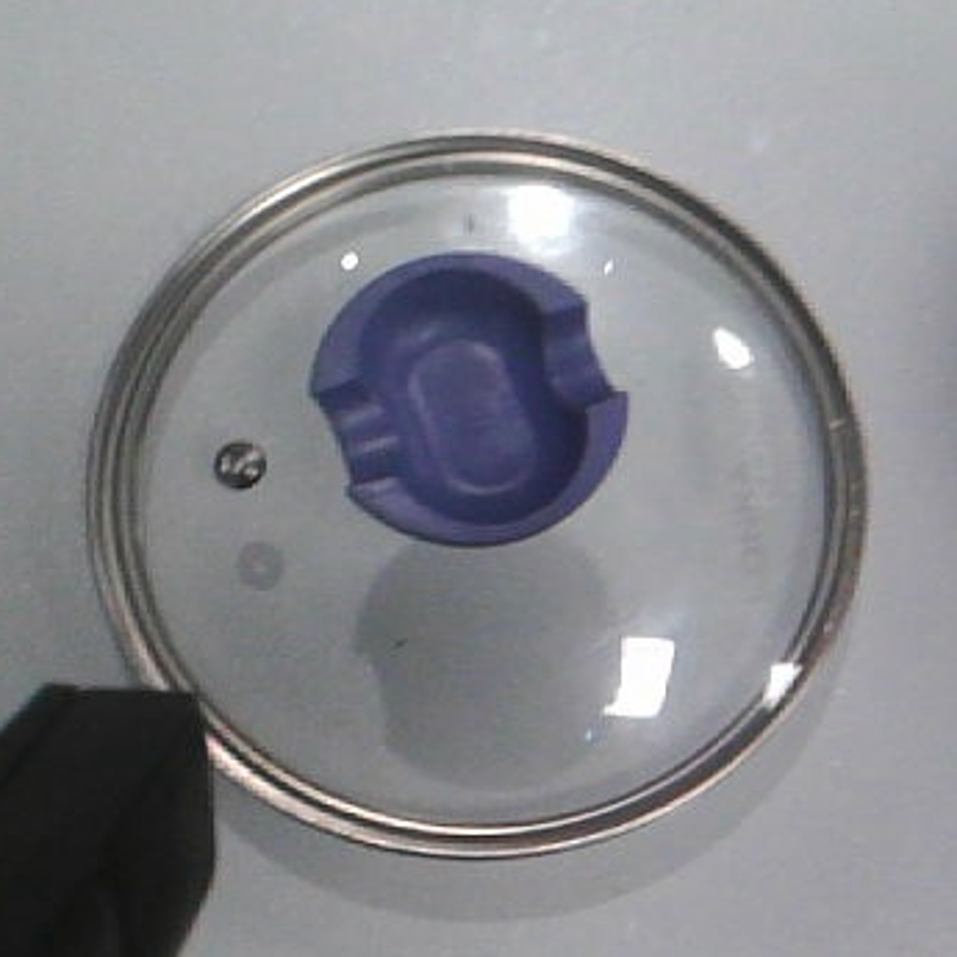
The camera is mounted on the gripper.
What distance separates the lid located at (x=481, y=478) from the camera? 0.262m
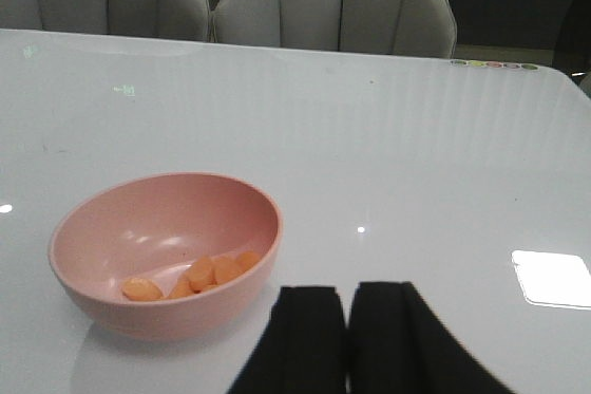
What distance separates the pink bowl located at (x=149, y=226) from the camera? 0.370m
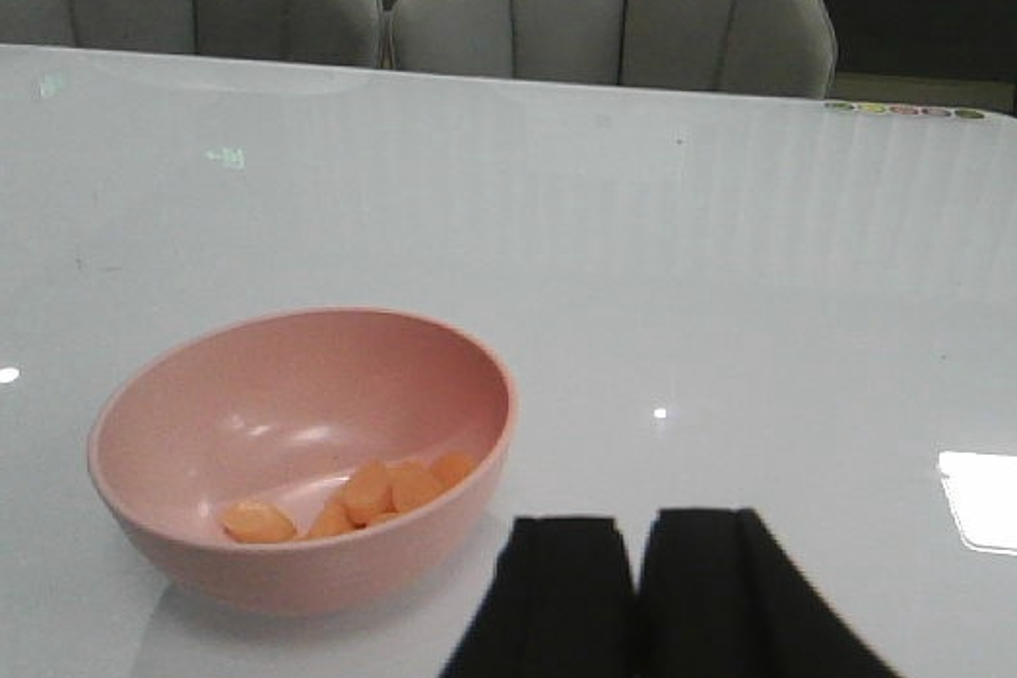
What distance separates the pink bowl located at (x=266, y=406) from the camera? 0.371m
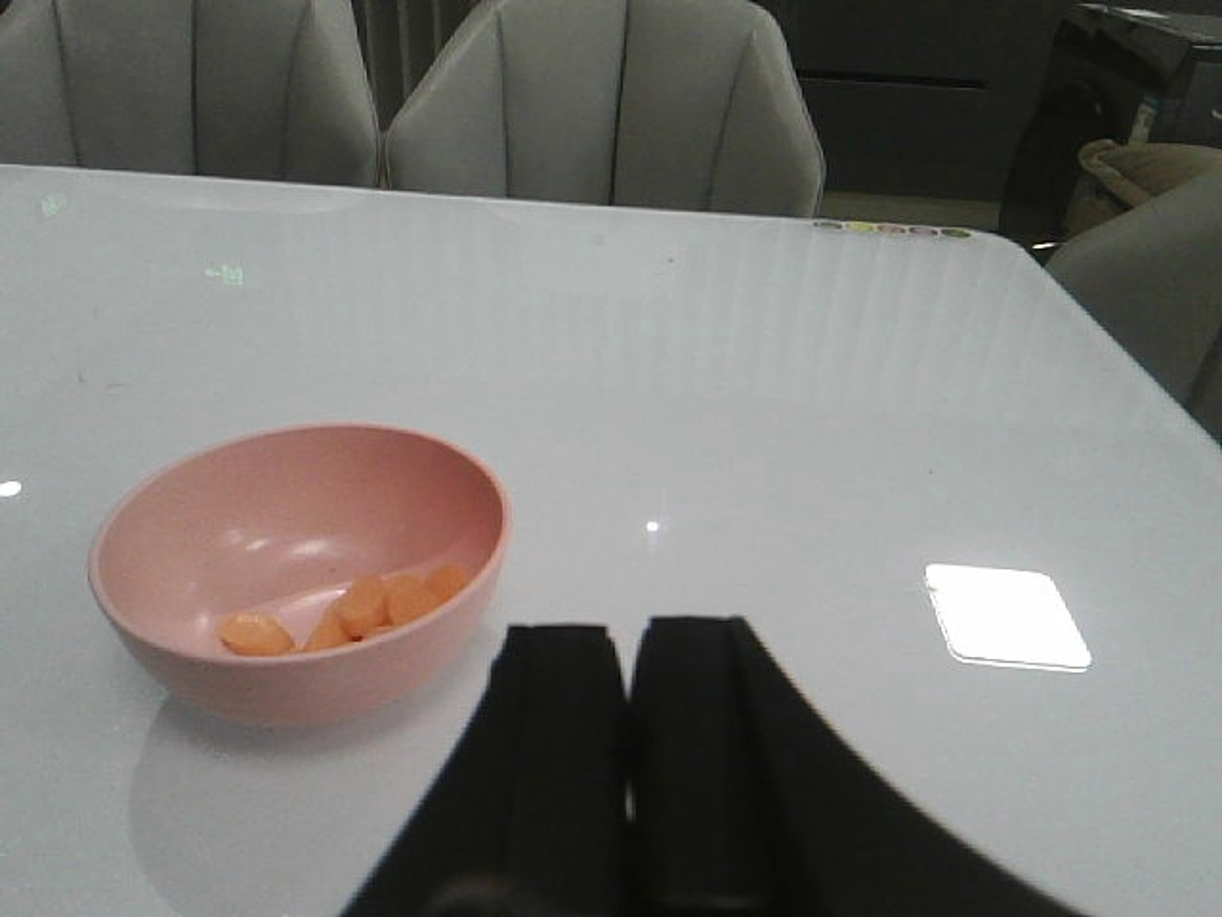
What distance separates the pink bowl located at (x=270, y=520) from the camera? 0.371m
